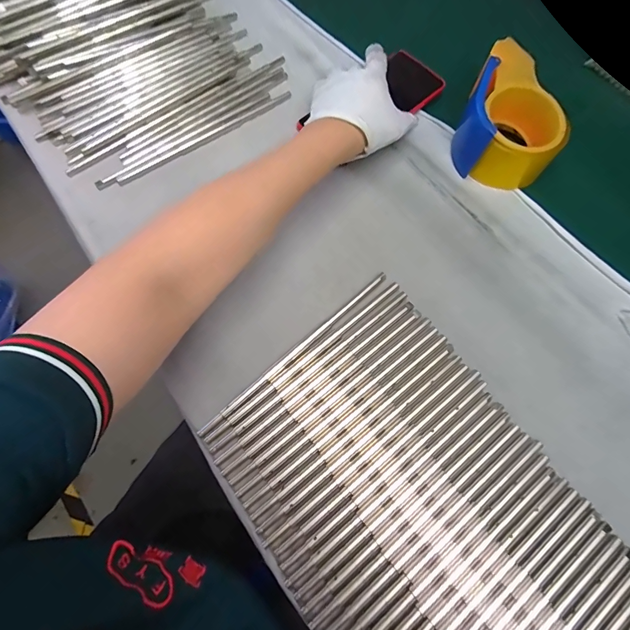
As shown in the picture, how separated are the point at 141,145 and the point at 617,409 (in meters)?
0.522

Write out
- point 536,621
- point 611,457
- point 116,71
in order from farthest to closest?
point 116,71 > point 611,457 > point 536,621

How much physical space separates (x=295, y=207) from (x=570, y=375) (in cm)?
28.2

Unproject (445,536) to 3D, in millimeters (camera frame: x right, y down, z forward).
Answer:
(97, 165, 277)

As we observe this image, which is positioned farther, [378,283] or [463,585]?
[378,283]

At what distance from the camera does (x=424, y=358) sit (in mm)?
324

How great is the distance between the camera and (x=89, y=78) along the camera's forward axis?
42.3cm

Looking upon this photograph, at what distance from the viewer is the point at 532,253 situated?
355 mm

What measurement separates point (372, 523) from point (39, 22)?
0.631 metres

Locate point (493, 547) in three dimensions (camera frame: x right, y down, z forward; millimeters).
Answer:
(132, 172, 274)

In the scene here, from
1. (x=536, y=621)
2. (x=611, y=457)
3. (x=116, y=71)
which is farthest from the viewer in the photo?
(x=116, y=71)

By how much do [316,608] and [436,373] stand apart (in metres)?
0.196

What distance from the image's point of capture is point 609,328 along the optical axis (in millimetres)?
329

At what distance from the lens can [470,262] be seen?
0.362 metres

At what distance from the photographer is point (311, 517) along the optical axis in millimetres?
283

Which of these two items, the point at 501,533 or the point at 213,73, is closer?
the point at 501,533

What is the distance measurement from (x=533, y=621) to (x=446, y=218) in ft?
1.095

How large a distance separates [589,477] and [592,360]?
9.7 centimetres

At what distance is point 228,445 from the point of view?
301mm

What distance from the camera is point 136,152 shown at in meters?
0.402

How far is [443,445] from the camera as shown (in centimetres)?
29.9

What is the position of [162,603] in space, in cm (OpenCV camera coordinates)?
(-8.9, 16.9, 21.8)
